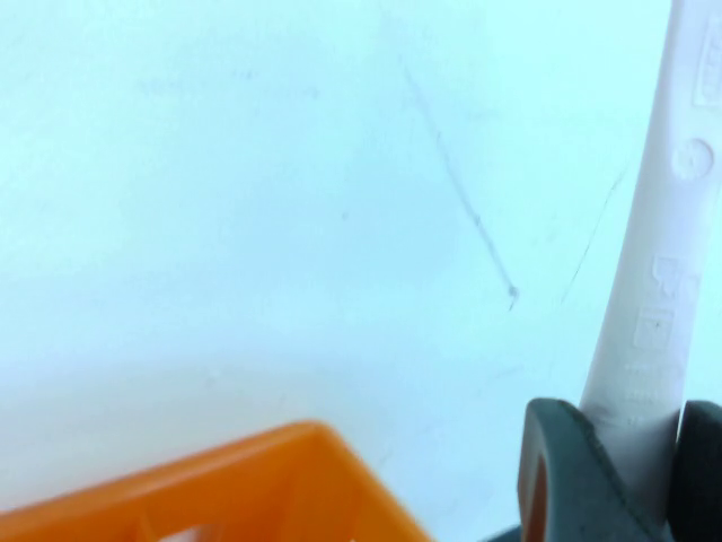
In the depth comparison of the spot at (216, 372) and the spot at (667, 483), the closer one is the spot at (667, 483).
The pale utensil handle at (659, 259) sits 11.7 cm from the camera.
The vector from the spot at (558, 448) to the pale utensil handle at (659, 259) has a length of 4.3 cm.
